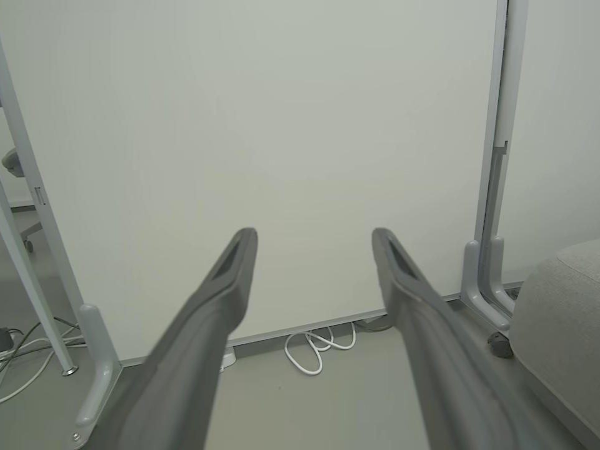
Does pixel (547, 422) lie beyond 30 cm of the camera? Yep.
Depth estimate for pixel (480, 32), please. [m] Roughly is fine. 0.62
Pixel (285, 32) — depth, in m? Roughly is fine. 0.58
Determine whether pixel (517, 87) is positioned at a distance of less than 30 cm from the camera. Nope.
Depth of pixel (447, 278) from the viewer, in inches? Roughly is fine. 33
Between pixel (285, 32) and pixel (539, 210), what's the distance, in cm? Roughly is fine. 81
